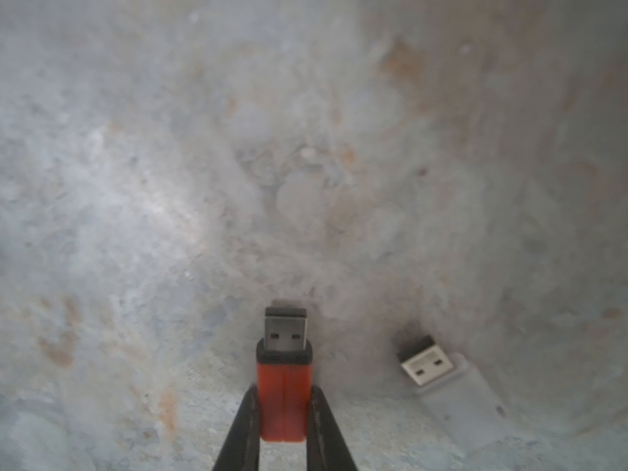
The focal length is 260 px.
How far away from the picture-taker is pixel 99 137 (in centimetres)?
5.7

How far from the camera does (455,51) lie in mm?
59

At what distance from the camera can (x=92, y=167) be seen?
59mm

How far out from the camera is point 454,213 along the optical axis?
73 mm

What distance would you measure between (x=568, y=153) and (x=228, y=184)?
80 mm

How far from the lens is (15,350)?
75 mm

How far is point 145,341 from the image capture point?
0.079 metres

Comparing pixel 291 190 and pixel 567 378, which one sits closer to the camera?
pixel 291 190

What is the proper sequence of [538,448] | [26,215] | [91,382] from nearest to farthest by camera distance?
[26,215], [91,382], [538,448]

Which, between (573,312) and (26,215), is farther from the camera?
(573,312)

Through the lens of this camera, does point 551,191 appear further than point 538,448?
No

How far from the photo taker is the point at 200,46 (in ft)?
0.175

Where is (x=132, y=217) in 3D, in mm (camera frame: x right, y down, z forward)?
(-48, -4, 64)

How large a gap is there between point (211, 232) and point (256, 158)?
0.022m

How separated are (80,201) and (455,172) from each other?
94mm

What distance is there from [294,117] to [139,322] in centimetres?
7.3

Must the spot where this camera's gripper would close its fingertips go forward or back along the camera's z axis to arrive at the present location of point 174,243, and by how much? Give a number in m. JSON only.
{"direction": "back", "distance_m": 0.024}

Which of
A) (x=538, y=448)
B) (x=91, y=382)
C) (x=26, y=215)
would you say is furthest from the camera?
(x=538, y=448)

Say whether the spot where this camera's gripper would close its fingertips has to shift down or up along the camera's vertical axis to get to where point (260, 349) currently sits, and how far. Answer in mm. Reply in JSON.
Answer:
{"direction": "up", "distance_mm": 22}

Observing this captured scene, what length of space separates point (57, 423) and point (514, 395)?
174 millimetres

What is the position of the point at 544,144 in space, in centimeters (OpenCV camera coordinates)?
(5.2, -1.9, 6.9)

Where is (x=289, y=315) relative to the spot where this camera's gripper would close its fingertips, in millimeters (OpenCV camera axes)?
(3, -33, -14)

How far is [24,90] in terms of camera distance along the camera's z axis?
0.170 ft

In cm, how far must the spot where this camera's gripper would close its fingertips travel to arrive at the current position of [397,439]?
5.1

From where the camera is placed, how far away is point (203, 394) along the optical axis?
9.0 cm

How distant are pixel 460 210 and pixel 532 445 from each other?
0.107 metres

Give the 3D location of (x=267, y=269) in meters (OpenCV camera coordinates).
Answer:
(-0.013, 0.009, 0.074)
